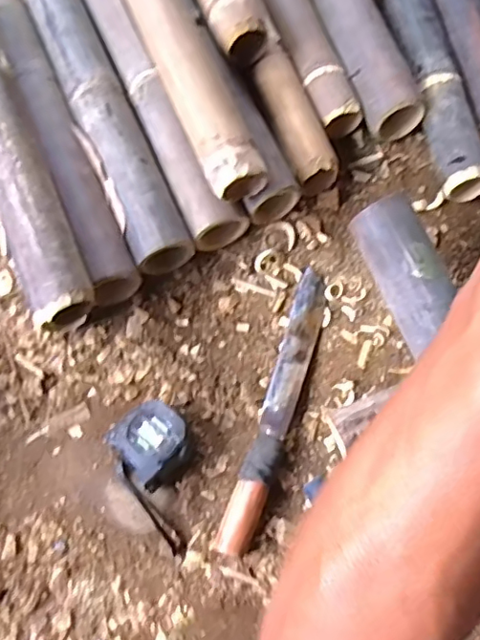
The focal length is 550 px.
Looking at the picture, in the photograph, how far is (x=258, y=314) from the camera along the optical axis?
0.689 m

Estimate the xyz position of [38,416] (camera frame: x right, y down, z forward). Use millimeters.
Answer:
(-243, 119, 668)

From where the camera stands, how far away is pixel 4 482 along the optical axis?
2.132ft

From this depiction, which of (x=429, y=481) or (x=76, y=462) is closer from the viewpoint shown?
(x=429, y=481)

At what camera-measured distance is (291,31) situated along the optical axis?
748 millimetres

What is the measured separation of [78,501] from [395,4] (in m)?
0.759

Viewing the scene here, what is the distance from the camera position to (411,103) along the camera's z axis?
0.673 metres

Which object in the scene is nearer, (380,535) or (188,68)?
(380,535)

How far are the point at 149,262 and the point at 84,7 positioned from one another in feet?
1.263

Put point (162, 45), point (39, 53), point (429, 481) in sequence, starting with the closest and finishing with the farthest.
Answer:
point (429, 481) < point (162, 45) < point (39, 53)

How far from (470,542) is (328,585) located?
0.162ft

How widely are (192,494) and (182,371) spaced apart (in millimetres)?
147

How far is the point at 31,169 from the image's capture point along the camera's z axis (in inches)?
24.87

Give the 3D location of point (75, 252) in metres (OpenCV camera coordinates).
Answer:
(-0.182, -0.073, 0.617)

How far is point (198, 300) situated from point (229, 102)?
9.30 inches

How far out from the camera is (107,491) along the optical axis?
0.618m

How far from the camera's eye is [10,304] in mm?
703

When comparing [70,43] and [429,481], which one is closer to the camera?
[429,481]

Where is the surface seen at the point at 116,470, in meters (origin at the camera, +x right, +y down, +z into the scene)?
(-0.140, 0.171, 0.621)

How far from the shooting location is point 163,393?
2.177 ft

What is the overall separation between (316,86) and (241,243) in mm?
220

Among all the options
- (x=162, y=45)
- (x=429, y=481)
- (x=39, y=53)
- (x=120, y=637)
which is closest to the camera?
(x=429, y=481)

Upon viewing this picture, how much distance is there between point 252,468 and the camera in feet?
1.972
